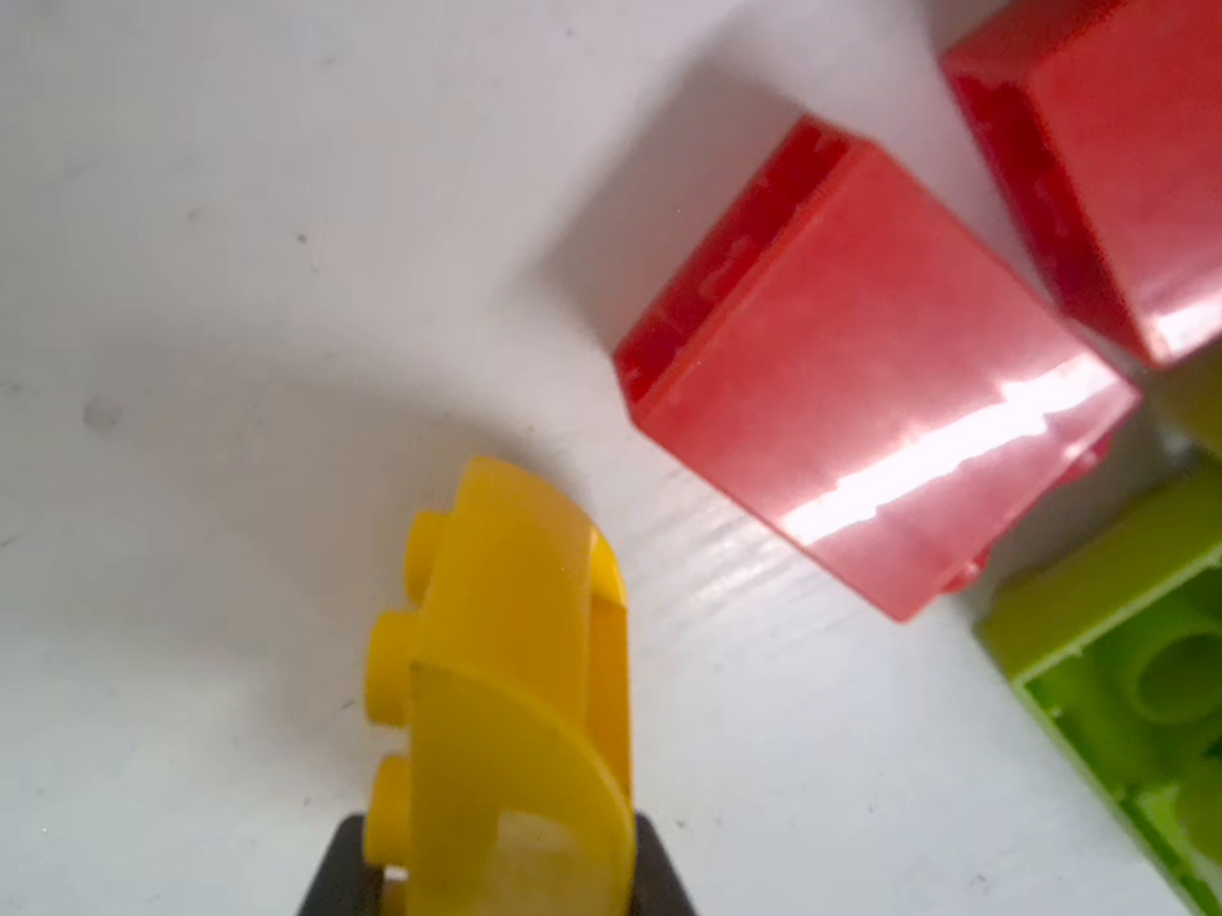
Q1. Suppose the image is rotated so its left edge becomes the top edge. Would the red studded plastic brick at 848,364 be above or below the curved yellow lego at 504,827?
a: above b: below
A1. b

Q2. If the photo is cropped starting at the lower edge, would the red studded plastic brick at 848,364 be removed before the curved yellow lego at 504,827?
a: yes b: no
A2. b

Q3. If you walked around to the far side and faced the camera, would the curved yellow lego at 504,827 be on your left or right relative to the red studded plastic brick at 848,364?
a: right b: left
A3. a

